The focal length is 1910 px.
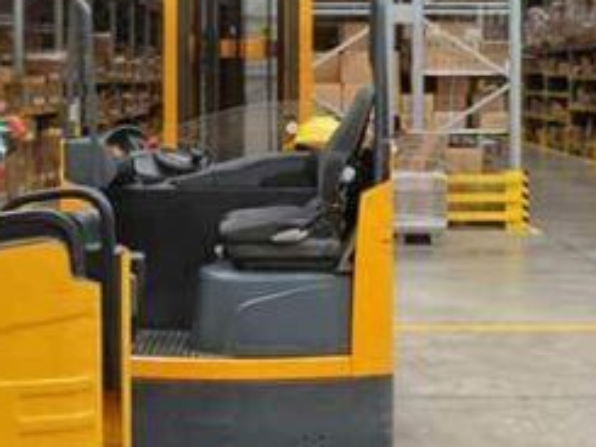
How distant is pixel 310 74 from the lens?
596 inches

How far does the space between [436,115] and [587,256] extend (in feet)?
9.50

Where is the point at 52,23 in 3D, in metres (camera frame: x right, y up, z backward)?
(-3.10, 2.52, -24.21)

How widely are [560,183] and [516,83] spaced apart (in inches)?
271

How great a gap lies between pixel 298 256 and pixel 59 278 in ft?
10.9

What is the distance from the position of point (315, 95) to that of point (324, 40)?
3035 mm

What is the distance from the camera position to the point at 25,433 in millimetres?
3417

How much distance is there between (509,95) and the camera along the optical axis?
680 inches

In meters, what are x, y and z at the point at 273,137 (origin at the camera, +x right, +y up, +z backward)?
(-0.11, 0.39, -8.60)

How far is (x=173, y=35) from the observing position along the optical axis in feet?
39.0

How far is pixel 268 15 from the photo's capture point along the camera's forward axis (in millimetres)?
10043

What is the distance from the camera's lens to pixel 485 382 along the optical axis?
8896mm

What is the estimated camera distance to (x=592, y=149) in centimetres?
2936

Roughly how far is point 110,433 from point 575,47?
24614 mm

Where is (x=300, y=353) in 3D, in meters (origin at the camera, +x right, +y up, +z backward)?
(0.01, -0.45, -6.61)

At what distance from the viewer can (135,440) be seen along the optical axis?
660cm
